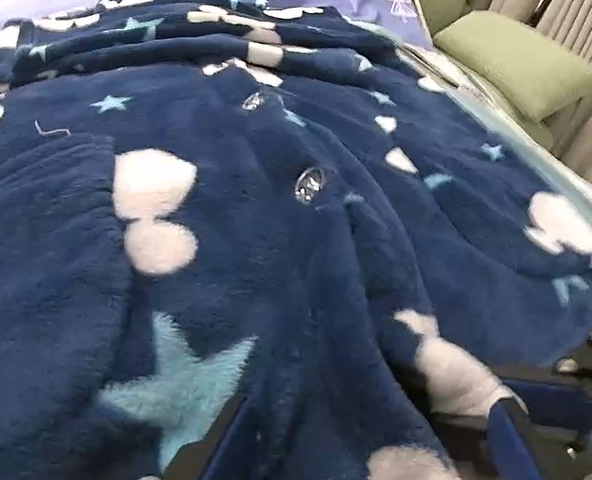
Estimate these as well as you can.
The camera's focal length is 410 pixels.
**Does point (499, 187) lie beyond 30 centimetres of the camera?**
no

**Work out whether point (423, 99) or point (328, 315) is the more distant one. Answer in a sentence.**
Of the two, point (423, 99) and point (328, 315), the farther is point (423, 99).

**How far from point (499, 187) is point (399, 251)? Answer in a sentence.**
A straight line from point (399, 251) to point (499, 187) would be 11.6 centimetres long.

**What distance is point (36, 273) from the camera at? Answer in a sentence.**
Point (36, 273) sits 11.4 centimetres from the camera.

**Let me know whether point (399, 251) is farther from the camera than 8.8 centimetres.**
yes

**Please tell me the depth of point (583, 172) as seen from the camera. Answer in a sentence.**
From where the picture was taken, point (583, 172) is about 104.5 centimetres away.

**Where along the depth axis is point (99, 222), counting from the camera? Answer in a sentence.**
The distance between the camera and point (99, 222) comes out to 13.7 centimetres.

